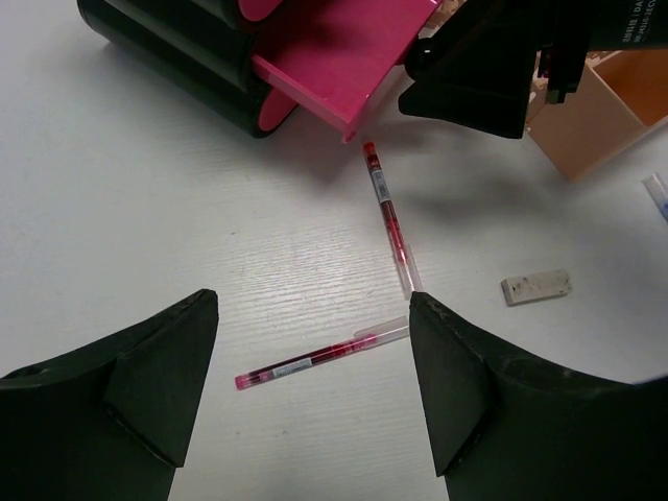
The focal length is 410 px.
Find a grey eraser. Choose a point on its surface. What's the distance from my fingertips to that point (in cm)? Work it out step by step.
Where the fingertips would meet: pixel (311, 300), depth ≈ 14.9 cm
Grey eraser: pixel (523, 289), depth ≈ 33.5 cm
Ahead = object depth - fingertip depth = 33.5 - 14.9 = 18.6 cm
Right of the fingertips ≈ 16.7 cm
Down from the fingertips ≈ 1.2 cm
Total distance = sqrt(ahead^2 + right^2 + down^2) = sqrt(18.6^2 + 16.7^2 + 1.2^2) = 25.0 cm
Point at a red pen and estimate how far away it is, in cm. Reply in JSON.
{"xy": [404, 261], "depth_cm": 34.2}
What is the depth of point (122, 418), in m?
0.083
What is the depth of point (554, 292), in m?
0.336
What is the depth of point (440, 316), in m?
0.114
